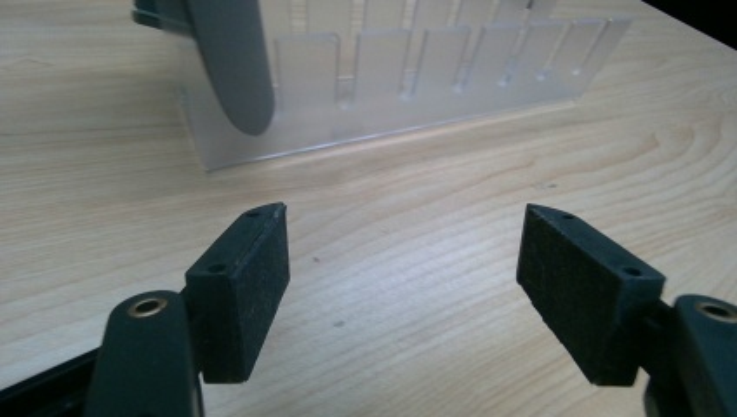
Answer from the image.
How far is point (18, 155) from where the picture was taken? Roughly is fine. approximately 7 inches
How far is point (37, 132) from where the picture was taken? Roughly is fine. approximately 7 inches
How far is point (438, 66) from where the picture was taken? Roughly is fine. approximately 8 inches
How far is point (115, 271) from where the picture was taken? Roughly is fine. approximately 6 inches
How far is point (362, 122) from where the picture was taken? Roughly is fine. approximately 8 inches
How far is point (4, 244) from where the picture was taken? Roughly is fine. approximately 6 inches
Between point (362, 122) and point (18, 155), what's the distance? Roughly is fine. approximately 7 inches
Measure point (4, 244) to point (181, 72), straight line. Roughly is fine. approximately 4 inches
